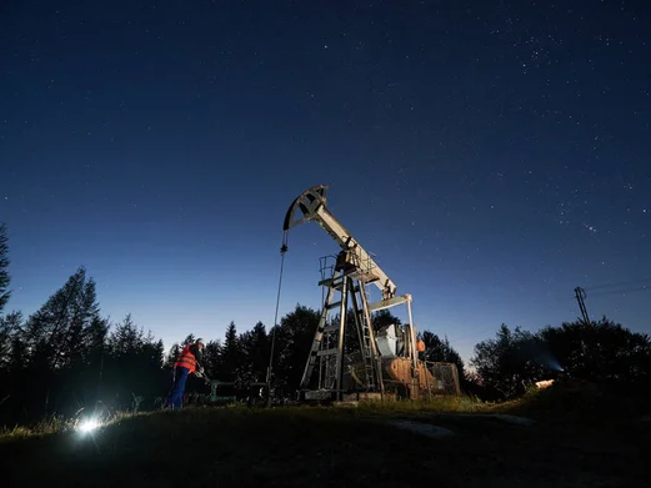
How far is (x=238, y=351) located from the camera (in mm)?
57397

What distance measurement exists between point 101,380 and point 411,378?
147 feet

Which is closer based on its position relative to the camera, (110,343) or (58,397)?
(58,397)

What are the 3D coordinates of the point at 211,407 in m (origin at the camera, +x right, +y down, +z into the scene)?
(-3.05, 4.42, 9.12)

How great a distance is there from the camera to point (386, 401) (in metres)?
12.5

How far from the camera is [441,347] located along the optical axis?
190 feet

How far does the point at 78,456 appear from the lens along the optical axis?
5609 millimetres

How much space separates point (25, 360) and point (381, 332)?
138 feet

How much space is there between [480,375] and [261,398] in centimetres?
6772

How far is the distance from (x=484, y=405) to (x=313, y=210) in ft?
35.7

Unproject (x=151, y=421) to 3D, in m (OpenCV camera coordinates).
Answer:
(-3.60, 3.70, 7.10)

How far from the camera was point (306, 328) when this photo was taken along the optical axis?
1880 inches

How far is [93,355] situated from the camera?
4517 centimetres

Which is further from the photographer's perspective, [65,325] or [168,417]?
[65,325]

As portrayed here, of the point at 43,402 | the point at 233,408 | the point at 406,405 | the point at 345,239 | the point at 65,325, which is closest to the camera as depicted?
the point at 233,408

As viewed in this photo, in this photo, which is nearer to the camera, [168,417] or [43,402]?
[168,417]

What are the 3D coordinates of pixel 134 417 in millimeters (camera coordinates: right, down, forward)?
(-4202, 3837, 7537)

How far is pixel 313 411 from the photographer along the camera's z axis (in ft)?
30.4

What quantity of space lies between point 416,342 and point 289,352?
3326cm

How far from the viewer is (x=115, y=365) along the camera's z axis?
47.8 m

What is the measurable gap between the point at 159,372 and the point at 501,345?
221ft

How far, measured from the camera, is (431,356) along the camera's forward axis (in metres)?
55.2

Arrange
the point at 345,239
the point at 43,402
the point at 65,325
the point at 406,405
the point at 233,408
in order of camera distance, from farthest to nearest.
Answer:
1. the point at 65,325
2. the point at 43,402
3. the point at 345,239
4. the point at 406,405
5. the point at 233,408
